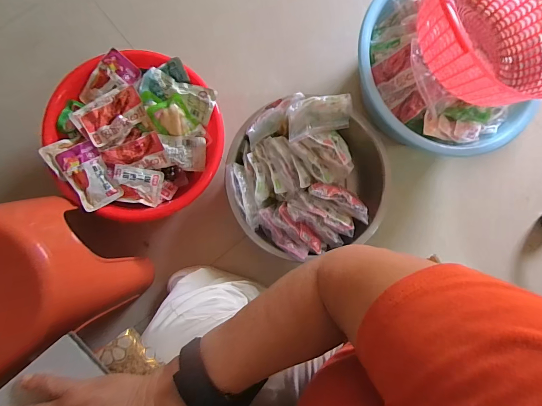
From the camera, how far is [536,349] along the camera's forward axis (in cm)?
12.7

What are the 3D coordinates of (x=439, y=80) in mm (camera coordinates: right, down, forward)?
(339, -247, 636)

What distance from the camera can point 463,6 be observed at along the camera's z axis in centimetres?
69.4

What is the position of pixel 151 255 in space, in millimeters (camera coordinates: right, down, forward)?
(-288, 127, 785)

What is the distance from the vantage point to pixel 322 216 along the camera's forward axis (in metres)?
0.717

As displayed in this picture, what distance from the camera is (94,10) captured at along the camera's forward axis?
0.828 meters

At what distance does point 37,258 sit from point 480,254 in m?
0.997

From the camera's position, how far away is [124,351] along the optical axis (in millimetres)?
315

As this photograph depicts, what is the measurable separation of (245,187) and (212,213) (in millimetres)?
275

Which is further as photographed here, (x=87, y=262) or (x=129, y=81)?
(x=129, y=81)

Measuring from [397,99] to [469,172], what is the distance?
0.319m

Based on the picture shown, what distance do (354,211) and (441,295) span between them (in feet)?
1.803

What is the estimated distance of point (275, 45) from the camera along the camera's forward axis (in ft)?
2.850

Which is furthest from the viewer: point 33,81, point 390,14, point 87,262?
point 33,81

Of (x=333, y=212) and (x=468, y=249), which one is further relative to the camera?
(x=468, y=249)

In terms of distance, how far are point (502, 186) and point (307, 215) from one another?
0.578m

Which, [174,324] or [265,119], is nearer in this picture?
[174,324]

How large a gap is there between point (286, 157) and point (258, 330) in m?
0.503

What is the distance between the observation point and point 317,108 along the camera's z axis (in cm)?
70.6

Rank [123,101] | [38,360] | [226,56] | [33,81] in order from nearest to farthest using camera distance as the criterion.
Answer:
[38,360] → [123,101] → [226,56] → [33,81]

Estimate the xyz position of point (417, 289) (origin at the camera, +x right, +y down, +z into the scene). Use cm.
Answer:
(8.7, 5.1, 18.7)

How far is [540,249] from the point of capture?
2.886 feet

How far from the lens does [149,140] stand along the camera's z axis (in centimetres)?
70.0
